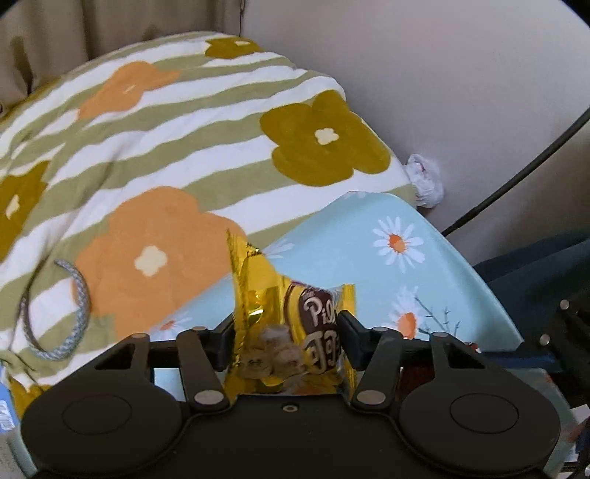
Prompt: 8 inches: is the gold packet at (291, 321) farther than that from the camera?
Response: no

Prompt: Would you say the daisy sheet at (406, 258) or point (434, 212) is farther from the camera? Reply in plain English.
Response: From the camera's viewpoint, the farther of the daisy sheet at (406, 258) and point (434, 212) is point (434, 212).

Prompt: Camera-to-point (223, 455) range? Reply in plain English.
Response: From the lens, point (223, 455) is about 1.7 inches away.

Prompt: So how far away from us is point (214, 346) in this picture? Reply in plain English.
Response: The distance between the lens and point (214, 346) is 4.1 inches.

